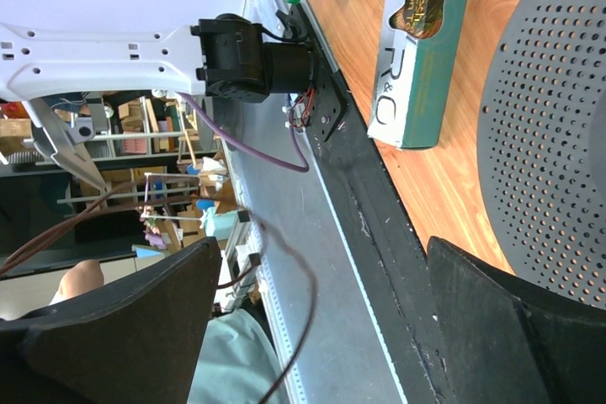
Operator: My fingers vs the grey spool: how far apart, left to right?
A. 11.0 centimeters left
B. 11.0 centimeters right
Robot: B. 11.0 centimeters right
